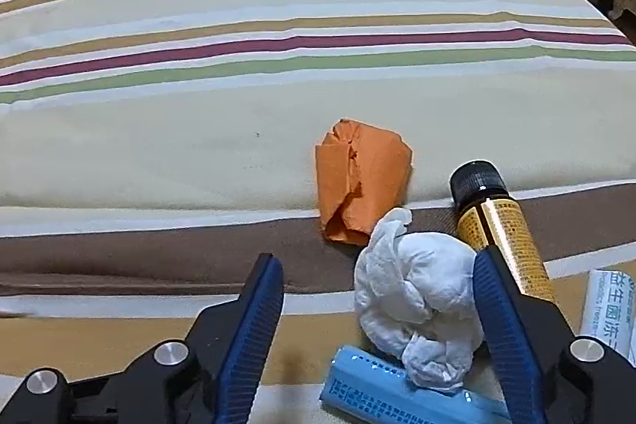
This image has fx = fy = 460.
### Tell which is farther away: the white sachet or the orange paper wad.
The orange paper wad

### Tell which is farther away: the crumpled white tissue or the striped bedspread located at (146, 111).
The striped bedspread

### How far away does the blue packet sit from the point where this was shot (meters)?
0.108 m

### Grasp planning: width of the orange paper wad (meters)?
0.033 m

